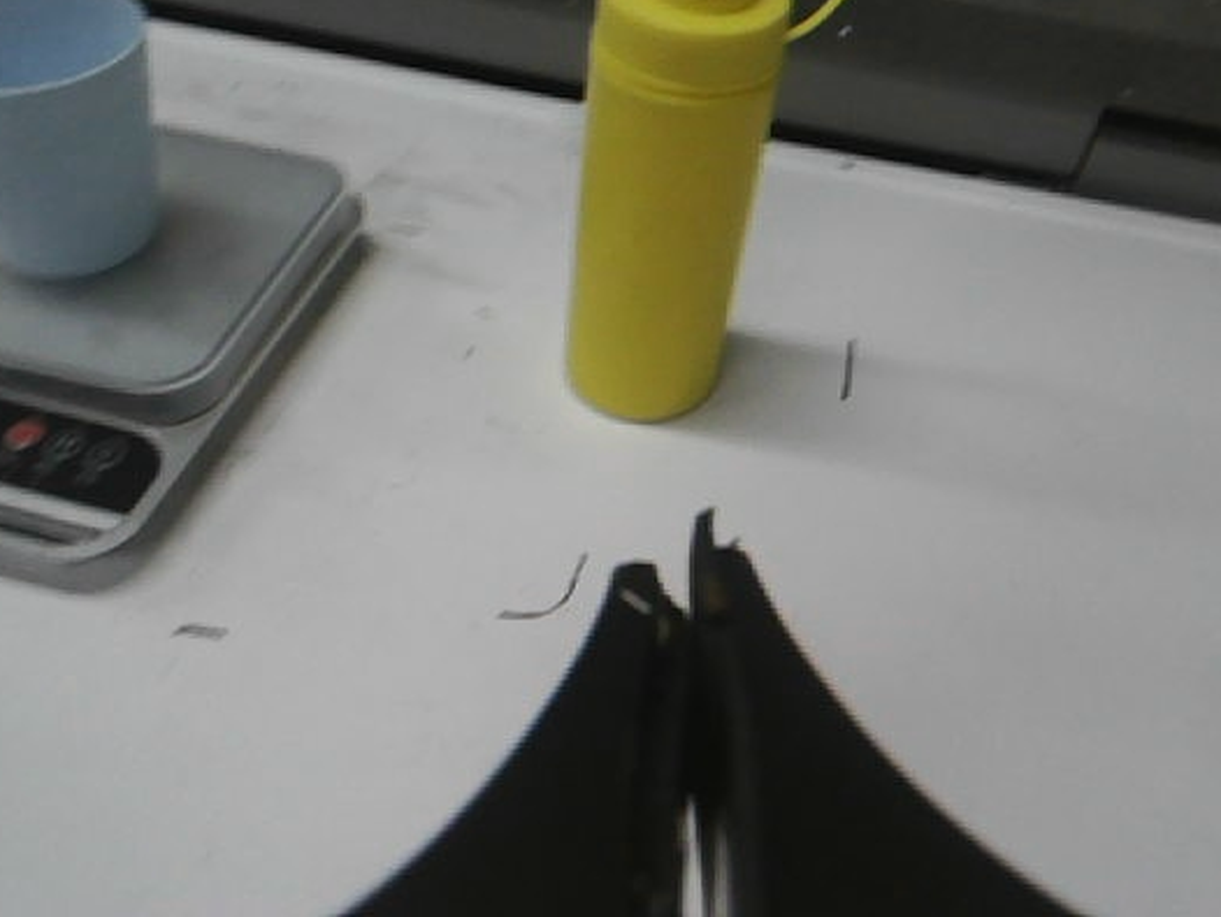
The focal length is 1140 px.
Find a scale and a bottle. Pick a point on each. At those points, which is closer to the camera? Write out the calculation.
Scale: at (84, 395), depth ≈ 38.9 cm
Bottle: at (695, 10), depth ≈ 32.7 cm
Comparison: 32.7 < 38.9
Closer to the camera: bottle
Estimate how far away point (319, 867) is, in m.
0.31
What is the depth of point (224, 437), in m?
0.42
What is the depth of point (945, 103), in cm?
58.5
